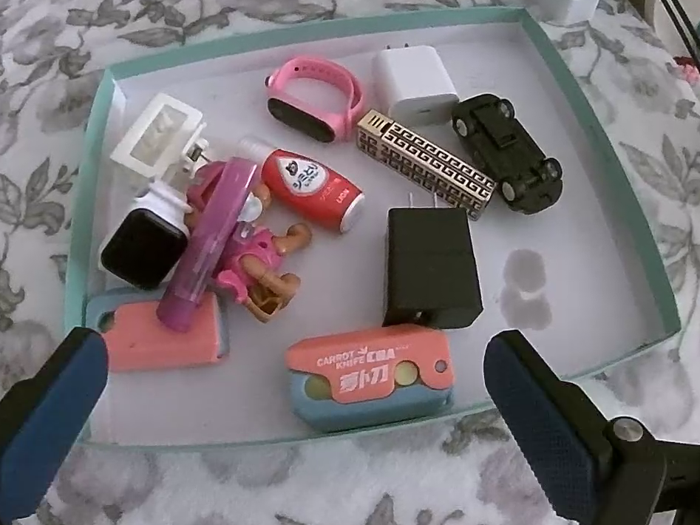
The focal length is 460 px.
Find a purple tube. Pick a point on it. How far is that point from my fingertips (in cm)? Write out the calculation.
Where the fingertips would meet: pixel (295, 323), depth ~ 12.9 cm
Purple tube: pixel (207, 247), depth ~ 19.2 cm
Ahead = object depth - fingertip depth = 19.2 - 12.9 = 6.3 cm
Right of the fingertips ~ -3.7 cm
Down from the fingertips ~ -1.6 cm
Straight-line distance = sqrt(ahead**2 + right**2 + down**2) = sqrt(6.3**2 + (-3.7)**2 + (-1.6)**2) = 7.5 cm
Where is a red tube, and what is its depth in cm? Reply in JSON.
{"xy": [310, 188], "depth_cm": 22.3}
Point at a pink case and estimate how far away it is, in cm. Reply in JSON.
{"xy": [166, 343], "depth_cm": 19.2}
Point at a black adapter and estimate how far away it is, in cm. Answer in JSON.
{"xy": [432, 269], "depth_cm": 18.8}
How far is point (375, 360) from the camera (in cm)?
17.9
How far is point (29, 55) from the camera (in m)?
0.349
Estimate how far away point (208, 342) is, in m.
0.191
